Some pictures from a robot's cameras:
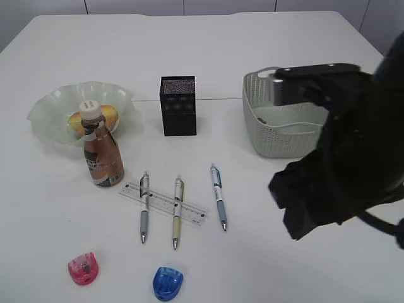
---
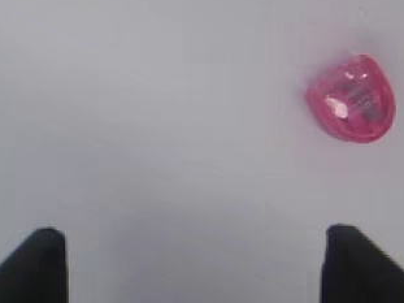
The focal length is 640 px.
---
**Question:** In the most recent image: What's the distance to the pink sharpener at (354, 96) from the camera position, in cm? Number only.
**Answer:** 31.2

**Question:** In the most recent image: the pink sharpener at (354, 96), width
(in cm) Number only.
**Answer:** 3.9

